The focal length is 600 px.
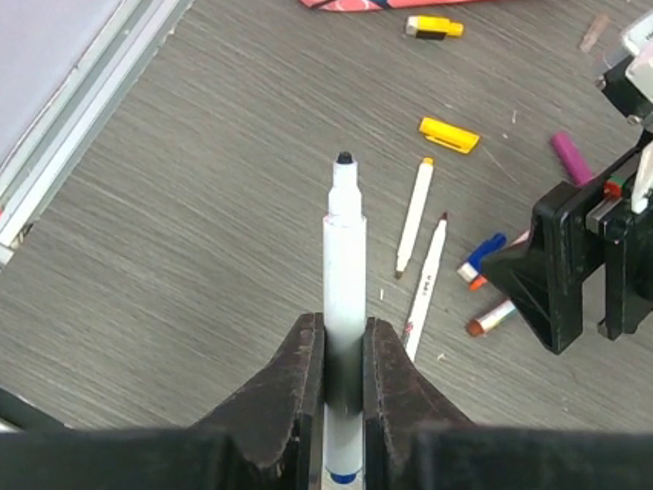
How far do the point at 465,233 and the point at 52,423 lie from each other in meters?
0.294

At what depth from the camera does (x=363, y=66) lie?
436 mm

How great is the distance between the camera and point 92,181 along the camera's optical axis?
1.324 feet

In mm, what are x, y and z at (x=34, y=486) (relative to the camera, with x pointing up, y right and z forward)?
(-13, -16, 33)

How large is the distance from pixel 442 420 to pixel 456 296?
329mm

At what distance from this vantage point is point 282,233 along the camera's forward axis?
40.5 centimetres

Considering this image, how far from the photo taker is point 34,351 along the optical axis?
377 millimetres

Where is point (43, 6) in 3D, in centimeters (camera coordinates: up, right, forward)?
(15.4, -18.3, 39.6)

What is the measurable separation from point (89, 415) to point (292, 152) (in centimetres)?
21.5

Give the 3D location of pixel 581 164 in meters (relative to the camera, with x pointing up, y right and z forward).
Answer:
(0.057, 0.183, 0.423)

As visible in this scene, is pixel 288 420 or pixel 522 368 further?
pixel 522 368

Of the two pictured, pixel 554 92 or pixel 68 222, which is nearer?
pixel 68 222

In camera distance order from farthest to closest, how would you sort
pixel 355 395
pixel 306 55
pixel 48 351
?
1. pixel 306 55
2. pixel 48 351
3. pixel 355 395

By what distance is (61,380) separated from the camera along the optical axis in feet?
1.230

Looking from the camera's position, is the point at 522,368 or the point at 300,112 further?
the point at 300,112

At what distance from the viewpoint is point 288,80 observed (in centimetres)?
42.9

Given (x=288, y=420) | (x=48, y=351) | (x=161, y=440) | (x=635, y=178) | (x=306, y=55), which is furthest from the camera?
(x=306, y=55)

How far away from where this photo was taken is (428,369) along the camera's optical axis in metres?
0.393

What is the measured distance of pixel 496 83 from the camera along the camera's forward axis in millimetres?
441

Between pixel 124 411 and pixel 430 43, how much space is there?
1.086ft

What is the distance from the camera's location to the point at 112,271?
39.1 centimetres

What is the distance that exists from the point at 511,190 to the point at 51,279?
316 mm

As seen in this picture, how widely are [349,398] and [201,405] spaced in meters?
0.268
